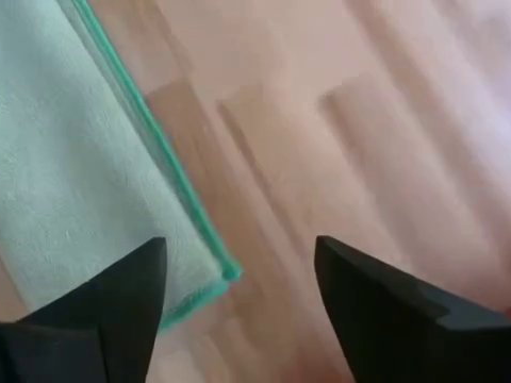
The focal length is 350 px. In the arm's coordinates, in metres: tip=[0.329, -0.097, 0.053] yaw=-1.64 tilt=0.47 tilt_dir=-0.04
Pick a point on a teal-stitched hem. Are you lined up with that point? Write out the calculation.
Teal-stitched hem: at (207, 294)
Where the gripper would land: (235, 244)
Gap right in the picture ≈ -0.014 m
Gap up in the picture ≈ -0.024 m
Picture right, in the arm's axes = (cos(yaw), sin(yaw)) = (cos(-1.64), sin(-1.64)) = (-0.069, -0.998)
Picture up, in the arm's axes = (-sin(yaw), cos(yaw)) = (0.998, -0.069)
Move = gap right * picture right + gap up * picture up = -0.014 * (-0.069, -0.998) + (-0.024) * (0.998, -0.069) = (-0.023, 0.016) m
New position = tip + move = (0.329, -0.097) + (-0.023, 0.016) = (0.306, -0.081) m
Distance to move = sqrt((-0.023)^2 + 0.016^2) = 0.028 m
Lined up (within 0.02 m)? 0.028 >= 0.02, so no
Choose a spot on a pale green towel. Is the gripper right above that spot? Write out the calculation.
Pale green towel: at (21, 88)
Where the gripper would land: (235, 244)
Gap right in the picture ≈ -0.111 m
Gap up in the picture ≈ 0.081 m
Picture right, in the arm's axes = (cos(yaw), sin(yaw)) = (cos(-1.64), sin(-1.64)) = (-0.069, -0.998)
Picture up, in the arm's axes = (-sin(yaw), cos(yaw)) = (0.998, -0.069)
Move = gap right * picture right + gap up * picture up = -0.111 * (-0.069, -0.998) + 0.081 * (0.998, -0.069) = (0.088, 0.105) m
New position = tip + move = (0.329, -0.097) + (0.088, 0.105) = (0.417, 0.008) m
Distance to move = sqrt(0.088^2 + 0.105^2) = 0.137 m
Lined up (within 0.02 m)? 0.137 >= 0.02, so no
